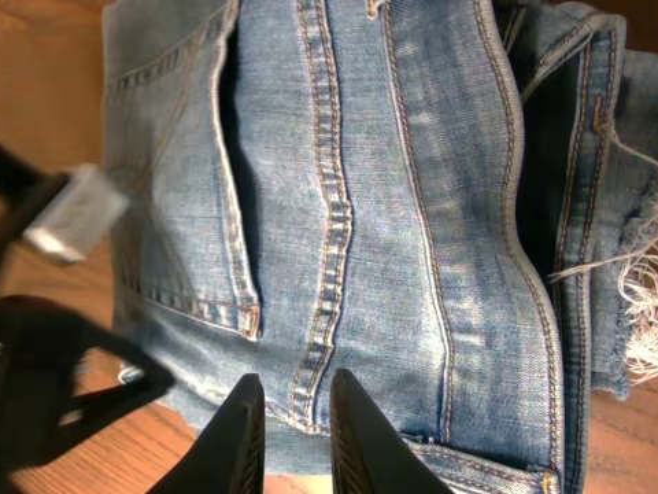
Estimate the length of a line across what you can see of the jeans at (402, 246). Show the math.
Actual size ≈ 27.5 cm
Edges: (113, 246), (631, 246)
Size in the image = 631 - 113 = 518 px
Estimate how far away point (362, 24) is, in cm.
19.4
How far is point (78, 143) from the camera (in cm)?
30.8
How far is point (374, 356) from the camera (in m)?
0.22
